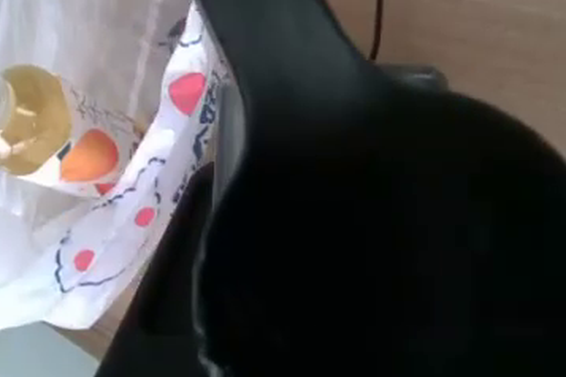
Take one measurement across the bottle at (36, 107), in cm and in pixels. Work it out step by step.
Real span ≈ 6.5 cm
Endpoints: (1, 168), (55, 75)
Span in pixels = sqrt((55 - 1)^2 + (168 - 75)^2) = 108 px
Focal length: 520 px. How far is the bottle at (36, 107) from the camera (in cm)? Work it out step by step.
Distance from the camera = focal length * real span / span in pixels = 520 * 6.5 / 108 = 31.3 cm
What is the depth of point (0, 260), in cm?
35.1
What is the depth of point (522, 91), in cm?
34.1
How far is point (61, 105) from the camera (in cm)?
31.0
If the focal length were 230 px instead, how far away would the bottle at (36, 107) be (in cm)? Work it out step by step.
Distance from the camera = focal length * real span / span in pixels = 230 * 6.5 / 108 = 13.8 cm
